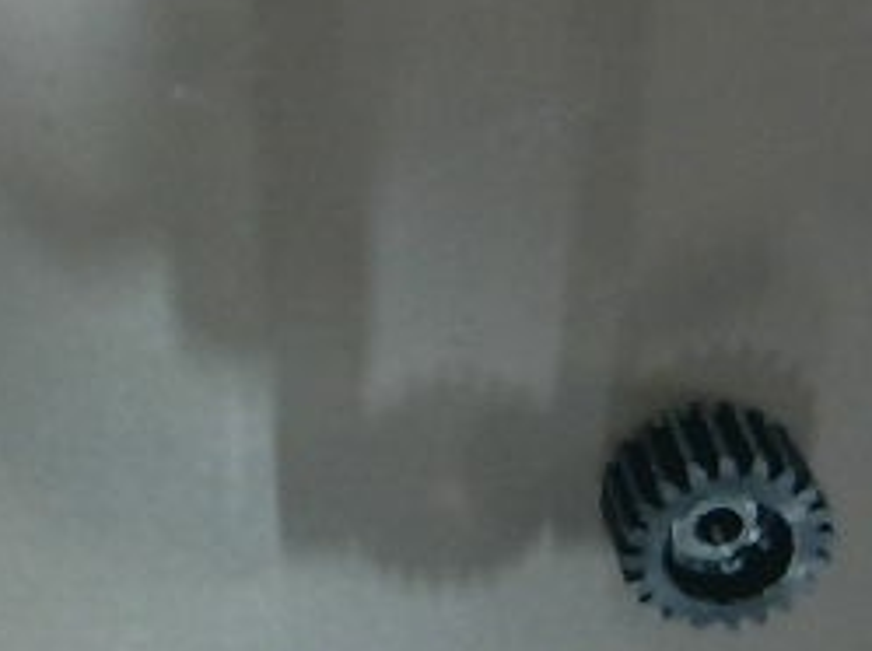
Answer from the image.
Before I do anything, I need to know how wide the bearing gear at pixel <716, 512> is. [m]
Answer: Around 0.022 meters, I'd say.
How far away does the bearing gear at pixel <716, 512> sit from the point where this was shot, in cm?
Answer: Somewhere near 17.4 centimeters.
